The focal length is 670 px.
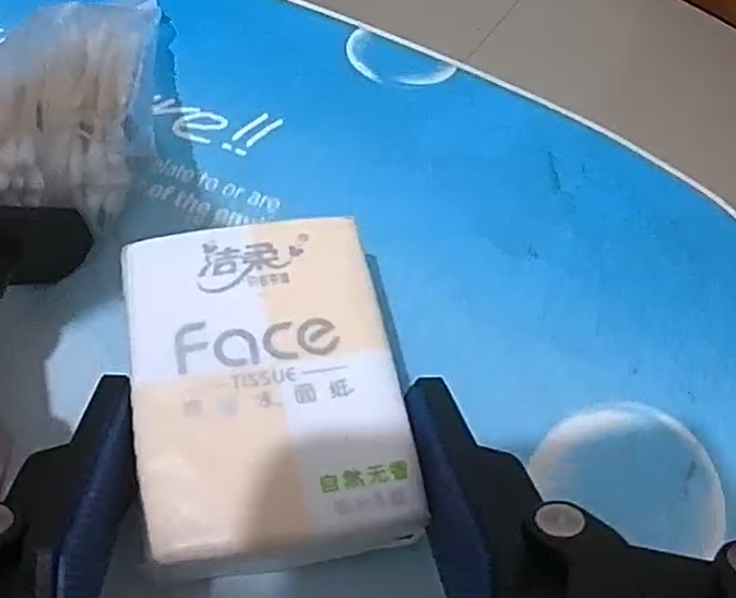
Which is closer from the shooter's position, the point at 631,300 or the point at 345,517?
the point at 345,517

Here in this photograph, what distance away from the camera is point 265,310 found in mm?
116

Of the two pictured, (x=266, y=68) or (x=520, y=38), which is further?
(x=520, y=38)

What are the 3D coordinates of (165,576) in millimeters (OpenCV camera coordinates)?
(-30, 45, 96)

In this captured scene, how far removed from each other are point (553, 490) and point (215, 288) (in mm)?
78

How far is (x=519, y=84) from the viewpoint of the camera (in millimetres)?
1028

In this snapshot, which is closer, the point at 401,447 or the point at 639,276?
the point at 401,447

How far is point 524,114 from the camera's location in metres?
0.185

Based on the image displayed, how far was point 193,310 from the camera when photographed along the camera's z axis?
115mm

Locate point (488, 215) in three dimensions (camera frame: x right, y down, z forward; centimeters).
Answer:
(3.0, -2.0, 16.4)

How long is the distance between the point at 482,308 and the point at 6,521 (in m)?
0.108

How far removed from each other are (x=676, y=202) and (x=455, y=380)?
0.088 m

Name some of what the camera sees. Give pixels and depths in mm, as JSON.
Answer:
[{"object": "bag", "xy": [72, 103], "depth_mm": 144}]

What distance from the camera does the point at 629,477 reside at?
131mm

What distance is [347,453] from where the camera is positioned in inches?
4.08

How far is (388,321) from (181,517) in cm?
6.6

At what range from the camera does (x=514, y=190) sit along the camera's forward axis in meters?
0.169

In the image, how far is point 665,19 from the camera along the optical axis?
3.857 feet
